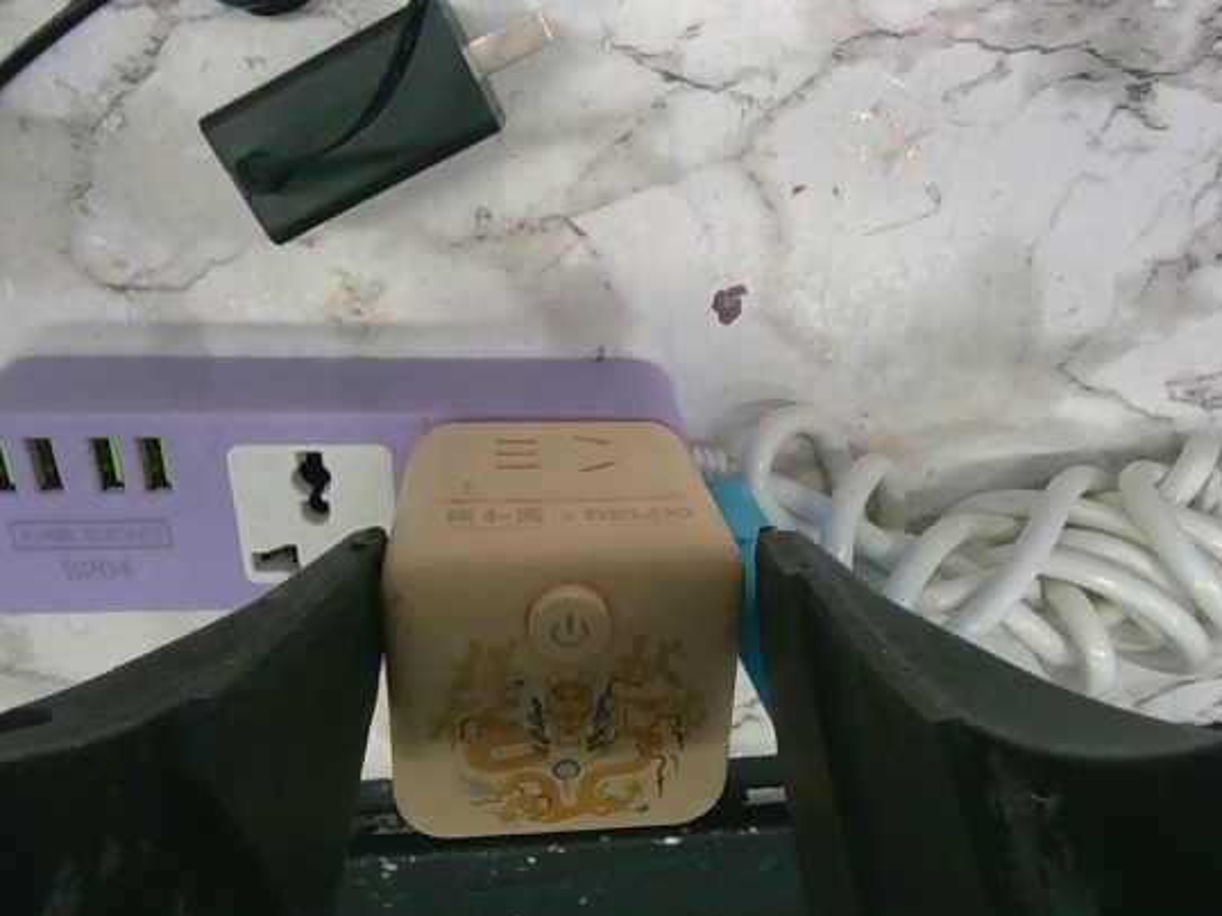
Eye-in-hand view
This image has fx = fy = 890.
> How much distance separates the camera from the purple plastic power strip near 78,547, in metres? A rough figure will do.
0.19
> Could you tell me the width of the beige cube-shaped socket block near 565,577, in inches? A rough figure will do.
2
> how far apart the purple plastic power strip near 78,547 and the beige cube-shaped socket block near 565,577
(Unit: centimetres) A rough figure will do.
12
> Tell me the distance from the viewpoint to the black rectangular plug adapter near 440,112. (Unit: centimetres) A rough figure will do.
16
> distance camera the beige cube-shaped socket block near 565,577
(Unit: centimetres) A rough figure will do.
13
